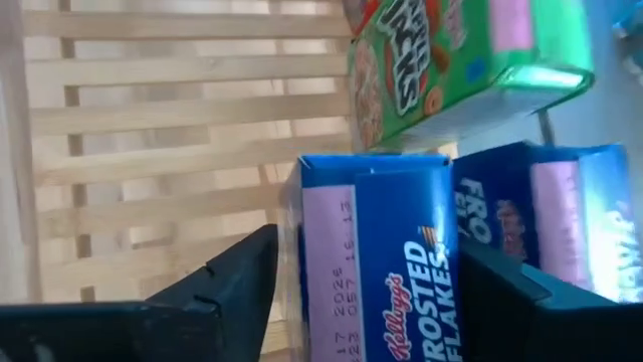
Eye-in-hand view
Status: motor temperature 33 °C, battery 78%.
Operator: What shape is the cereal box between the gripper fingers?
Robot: It is a rectangular box.
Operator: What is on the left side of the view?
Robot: There is a slatted, light-coloured wooden surface on the left.
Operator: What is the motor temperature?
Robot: The motor temperature is 33 °C.
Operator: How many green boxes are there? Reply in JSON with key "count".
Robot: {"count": 1}
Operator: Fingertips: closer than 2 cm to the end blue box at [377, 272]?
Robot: No.
